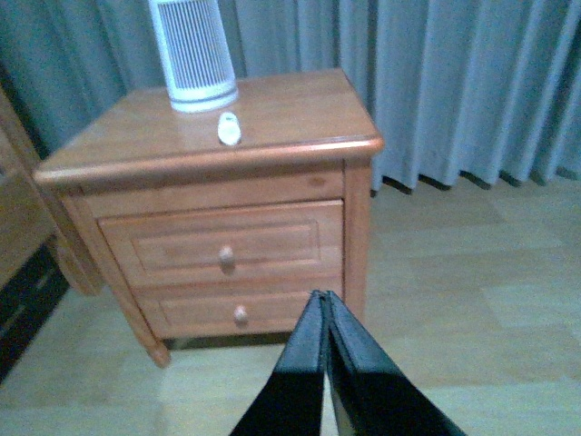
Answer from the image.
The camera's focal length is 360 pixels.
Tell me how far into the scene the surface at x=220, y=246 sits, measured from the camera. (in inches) around 22.6 inches
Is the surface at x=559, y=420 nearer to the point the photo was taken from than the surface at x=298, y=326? nope
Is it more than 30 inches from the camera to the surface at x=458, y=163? yep
